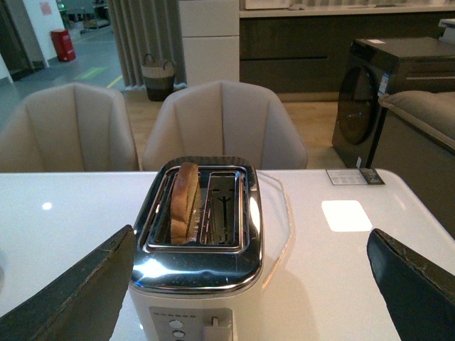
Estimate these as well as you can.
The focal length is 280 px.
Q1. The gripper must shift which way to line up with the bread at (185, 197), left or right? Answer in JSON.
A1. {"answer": "left"}

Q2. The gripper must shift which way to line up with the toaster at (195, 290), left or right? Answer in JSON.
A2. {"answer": "left"}

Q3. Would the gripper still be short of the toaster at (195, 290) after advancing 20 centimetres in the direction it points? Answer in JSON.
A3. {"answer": false}

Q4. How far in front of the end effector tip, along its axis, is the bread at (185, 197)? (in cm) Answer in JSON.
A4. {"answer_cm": 20.1}

